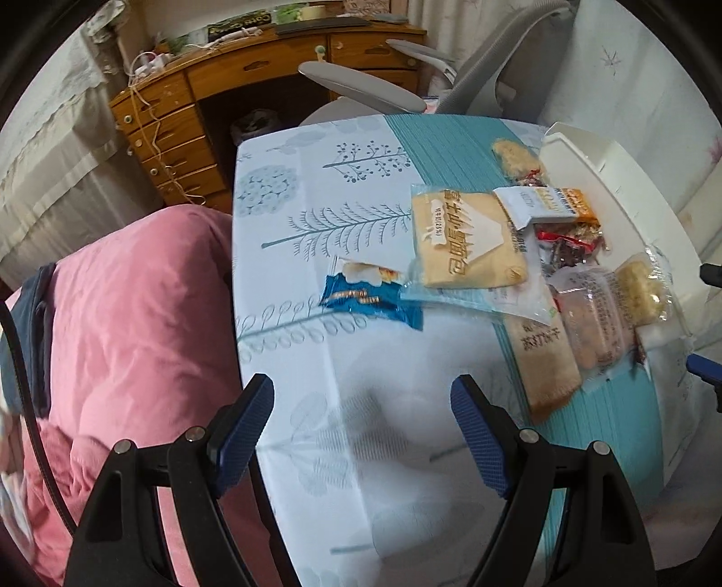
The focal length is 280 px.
[request] Next, the distance between the surface at x=533, y=249 and the surface at x=269, y=317.
A. 24 centimeters
B. 54 centimeters
C. 80 centimeters
D. 36 centimeters
[reply] A
[request] Next, the distance between the surface at x=334, y=97 and the surface at x=357, y=273.
A. 97 centimeters
B. 152 centimeters
C. 237 centimeters
[reply] A
[request] Next, the distance between the surface at x=266, y=184 and the surface at x=377, y=524.
A. 19 centimeters
B. 35 centimeters
[reply] B
[request] I'd like the distance from the camera to the surface at x=269, y=317.
A. 125 centimeters
B. 22 centimeters
C. 39 centimeters
D. 70 centimeters
[reply] B
[request] So which is further, the surface at x=377, y=524 or the surface at x=533, y=249?
A. the surface at x=377, y=524
B. the surface at x=533, y=249
[reply] B
[request] So how far away from us is the surface at x=357, y=273 in this picture?
A. 21 centimeters
B. 42 centimeters
[reply] A
